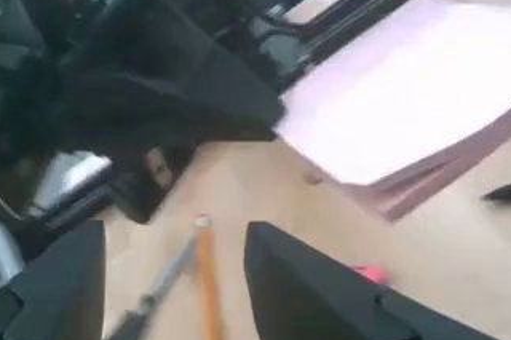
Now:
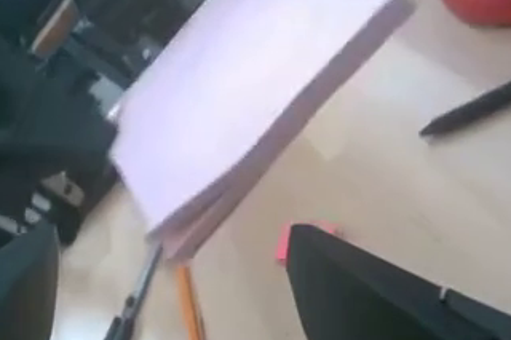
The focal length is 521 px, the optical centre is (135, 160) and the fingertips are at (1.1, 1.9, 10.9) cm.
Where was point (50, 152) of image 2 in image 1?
[210, 113]
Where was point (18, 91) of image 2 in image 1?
[190, 53]
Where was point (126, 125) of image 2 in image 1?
[296, 108]
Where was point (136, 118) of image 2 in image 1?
[307, 104]
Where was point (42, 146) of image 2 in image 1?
[205, 106]
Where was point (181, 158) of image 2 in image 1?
[374, 145]
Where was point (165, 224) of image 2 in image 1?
[372, 186]
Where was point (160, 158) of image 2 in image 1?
[343, 142]
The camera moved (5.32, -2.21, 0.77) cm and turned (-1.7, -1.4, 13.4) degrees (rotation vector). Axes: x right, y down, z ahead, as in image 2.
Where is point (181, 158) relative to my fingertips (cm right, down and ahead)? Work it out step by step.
Match in image 1: (374, 145)
Lens distortion: small
Corrected for the turn = (374, 145) rotated by (1.7, 1.4, -13.4) degrees = (378, 72)
Shift in x = 378 - 181 = 197 px
Pixels from centre = 378 - 135 = 243 px
Depth = (focal length * move right - pixels from centre * move ahead) / shift = (521 * 5.32 - 243 * 0.77) / 197 = (2771.72 - 187.11) / 197 = 2584.61 / 197 = 13.1 cm
Right of the camera = (x - centre x) * depth / focal length = (181 - 135) * 13.1 / 521 = 1.2 cm
Down from the camera = (y - centre y) * depth / focal length = (158 - 160) * 13.1 / 521 = -0.1 cm
From the fingertips = (right, down, depth) - fingertips = (1.2, -0.1, 13.1) - (1.1, 1.9, 10.9) = (0.1, -2.0, 2.2) cm
If I closed now, would that point be between the fingertips? no
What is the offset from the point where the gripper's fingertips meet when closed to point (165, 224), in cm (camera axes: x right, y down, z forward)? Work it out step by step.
Match in image 1: (372, 186)
Lens distortion: small
Corrected for the turn = (372, 186) rotated by (1.7, 1.4, -13.4) degrees = (385, 113)
Shift in x = 385 - 165 = 220 px
Pixels from centre = 385 - 135 = 250 px
Depth = (focal length * move right - pixels from centre * move ahead) / shift = (521 * 5.32 - 250 * 0.77) / 220 = (2771.72 - 192.5) / 220 = 2579.22 / 220 = 11.7 cm
Right of the camera = (x - centre x) * depth / focal length = (165 - 135) * 11.7 / 521 = 0.7 cm
Down from the camera = (y - centre y) * depth / focal length = (224 - 160) * 11.7 / 521 = 1.4 cm
From the fingertips = (right, down, depth) - fingertips = (0.7, 1.4, 11.7) - (1.1, 1.9, 10.9) = (-0.4, -0.5, 0.8) cm
If I closed now, would that point be between the fingertips? maybe
